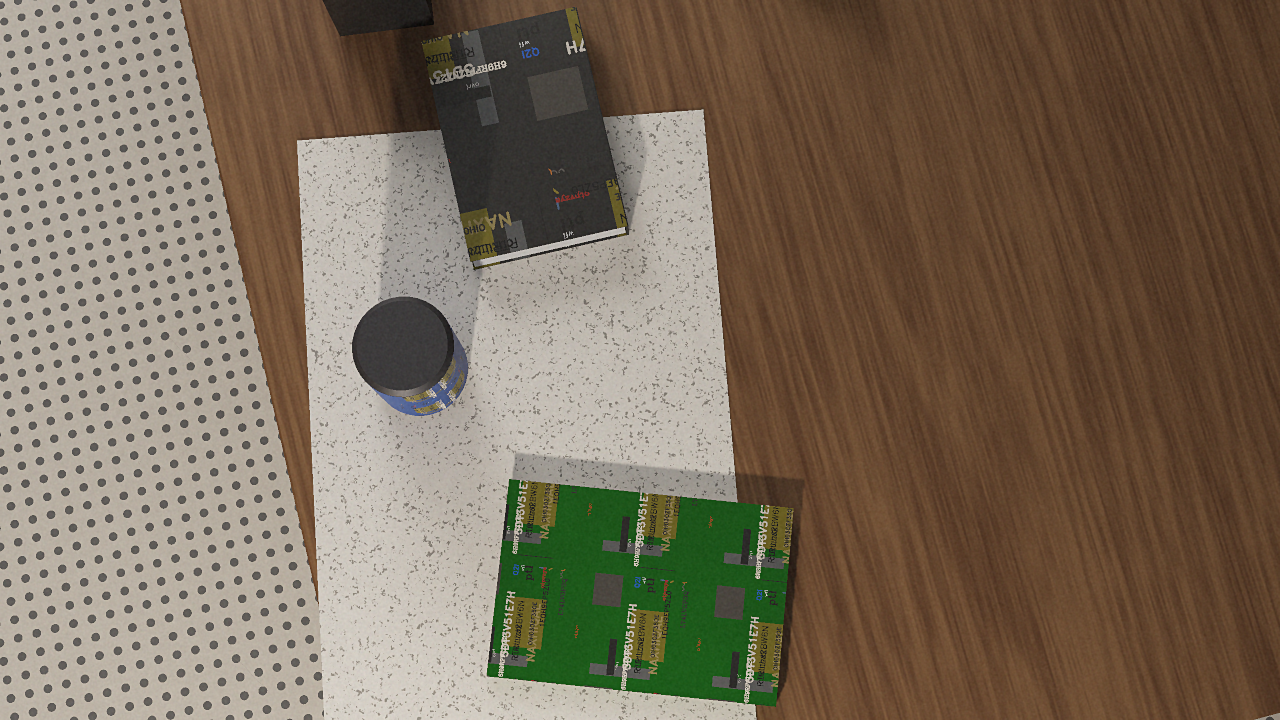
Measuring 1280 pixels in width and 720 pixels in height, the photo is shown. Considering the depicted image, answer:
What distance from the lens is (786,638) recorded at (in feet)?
4.418

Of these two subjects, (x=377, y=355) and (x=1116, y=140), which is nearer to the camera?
(x=377, y=355)

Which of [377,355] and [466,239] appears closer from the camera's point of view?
[377,355]

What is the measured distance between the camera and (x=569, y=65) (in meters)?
1.392

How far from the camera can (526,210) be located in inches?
54.02

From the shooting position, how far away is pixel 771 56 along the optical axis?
4.672 feet

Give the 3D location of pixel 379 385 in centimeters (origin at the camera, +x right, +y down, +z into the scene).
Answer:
(-18.7, 1.8, 126.9)

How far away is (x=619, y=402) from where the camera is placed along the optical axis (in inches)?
54.19

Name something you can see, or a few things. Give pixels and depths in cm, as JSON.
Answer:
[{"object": "book", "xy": [525, 138], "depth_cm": 138.2}]

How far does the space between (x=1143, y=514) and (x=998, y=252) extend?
0.762 feet

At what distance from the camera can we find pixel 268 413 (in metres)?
2.024

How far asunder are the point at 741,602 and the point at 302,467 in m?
0.355

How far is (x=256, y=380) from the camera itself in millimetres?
2031

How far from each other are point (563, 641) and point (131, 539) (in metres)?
0.845

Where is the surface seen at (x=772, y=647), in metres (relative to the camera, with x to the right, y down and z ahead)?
(0.100, 0.217, 1.333)

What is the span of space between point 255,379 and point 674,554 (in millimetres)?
841

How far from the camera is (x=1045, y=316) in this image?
4.552ft
